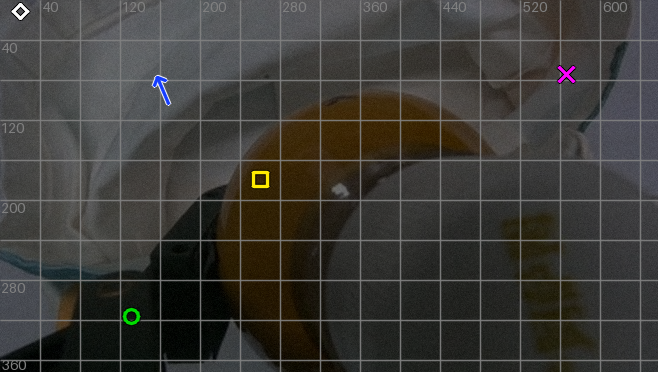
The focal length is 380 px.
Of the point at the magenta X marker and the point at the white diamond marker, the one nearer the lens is the point at the white diamond marker.
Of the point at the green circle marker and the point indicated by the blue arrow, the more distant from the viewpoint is the point indicated by the blue arrow.
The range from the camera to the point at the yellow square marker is 8.4 centimetres.
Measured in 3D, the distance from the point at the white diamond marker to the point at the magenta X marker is 28.6 centimetres.
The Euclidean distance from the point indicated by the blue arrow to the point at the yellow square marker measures 13.4 centimetres.
